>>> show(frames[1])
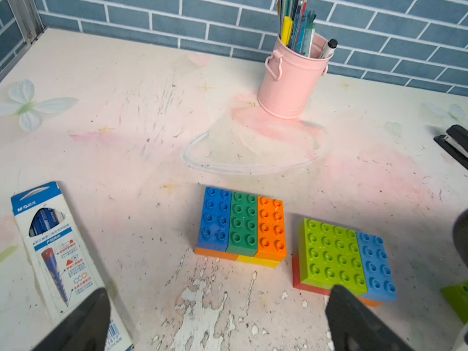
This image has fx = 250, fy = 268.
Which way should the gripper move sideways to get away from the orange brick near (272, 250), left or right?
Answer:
left
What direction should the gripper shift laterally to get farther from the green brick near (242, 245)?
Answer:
left
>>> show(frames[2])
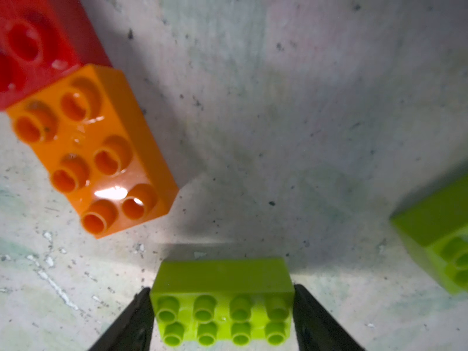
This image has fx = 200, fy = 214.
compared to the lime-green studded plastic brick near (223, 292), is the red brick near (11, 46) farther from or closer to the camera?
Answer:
closer
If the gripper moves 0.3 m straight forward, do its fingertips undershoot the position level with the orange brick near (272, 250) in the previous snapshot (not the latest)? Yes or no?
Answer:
no
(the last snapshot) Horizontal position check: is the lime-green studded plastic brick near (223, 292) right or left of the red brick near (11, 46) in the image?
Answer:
right
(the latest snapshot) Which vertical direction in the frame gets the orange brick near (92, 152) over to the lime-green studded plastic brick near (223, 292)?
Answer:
down
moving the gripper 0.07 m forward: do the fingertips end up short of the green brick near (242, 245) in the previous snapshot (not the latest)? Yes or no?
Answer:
yes
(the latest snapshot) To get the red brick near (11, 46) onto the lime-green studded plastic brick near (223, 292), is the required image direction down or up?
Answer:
down
